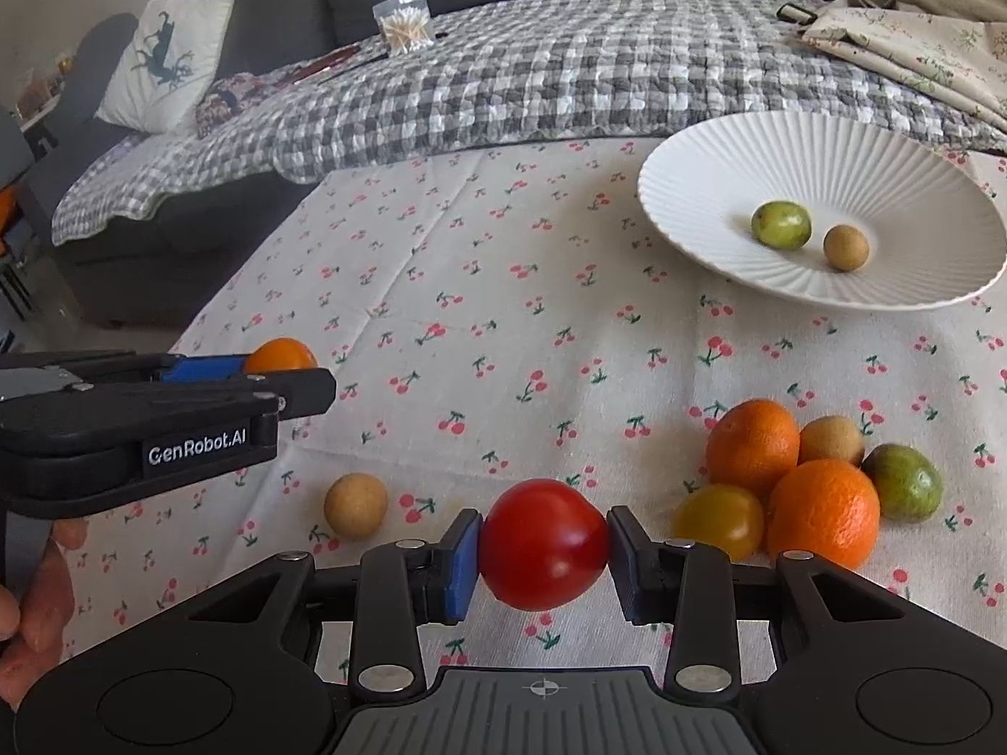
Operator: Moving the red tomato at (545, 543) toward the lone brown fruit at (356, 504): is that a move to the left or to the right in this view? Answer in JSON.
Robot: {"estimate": "left"}
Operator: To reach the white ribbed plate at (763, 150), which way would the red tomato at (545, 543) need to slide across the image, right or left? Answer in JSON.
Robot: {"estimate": "right"}
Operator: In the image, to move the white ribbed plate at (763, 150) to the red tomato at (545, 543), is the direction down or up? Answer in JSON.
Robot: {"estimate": "down"}
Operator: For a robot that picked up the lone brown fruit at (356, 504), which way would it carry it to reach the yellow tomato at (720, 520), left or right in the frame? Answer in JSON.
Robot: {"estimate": "right"}
